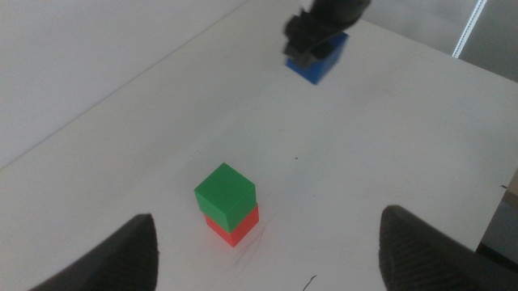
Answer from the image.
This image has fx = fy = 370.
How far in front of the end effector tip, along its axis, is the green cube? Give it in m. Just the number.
0.266
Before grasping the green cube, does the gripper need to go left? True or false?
True
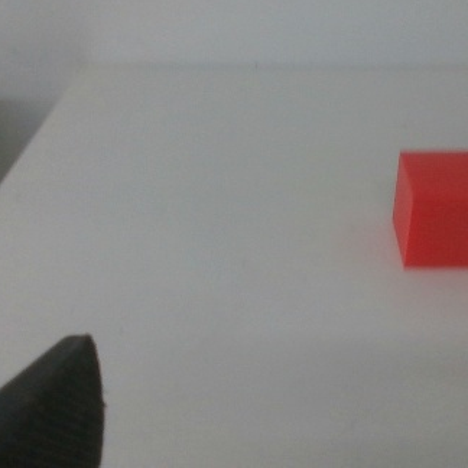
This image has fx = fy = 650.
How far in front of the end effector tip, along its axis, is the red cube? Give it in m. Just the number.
0.218
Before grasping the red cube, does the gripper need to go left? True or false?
False
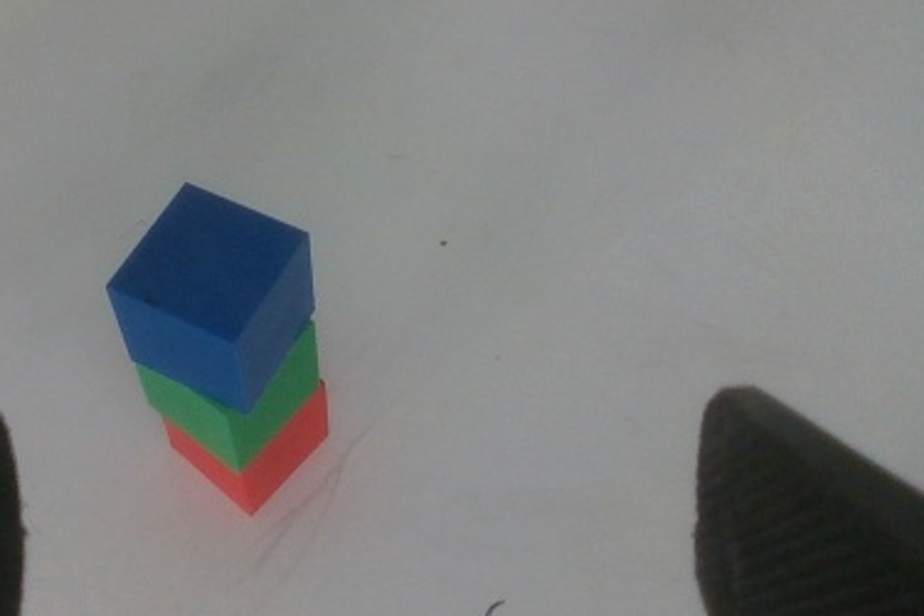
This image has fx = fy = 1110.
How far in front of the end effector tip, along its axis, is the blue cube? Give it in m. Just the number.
0.243
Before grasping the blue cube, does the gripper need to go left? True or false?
True
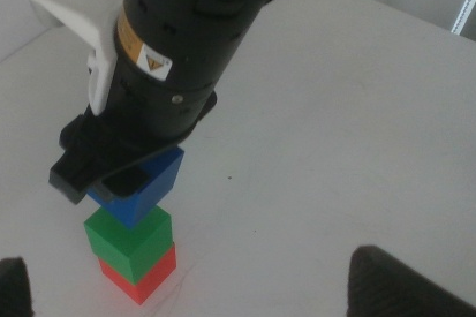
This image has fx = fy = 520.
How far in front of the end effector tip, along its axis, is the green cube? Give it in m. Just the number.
0.253
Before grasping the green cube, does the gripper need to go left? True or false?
True
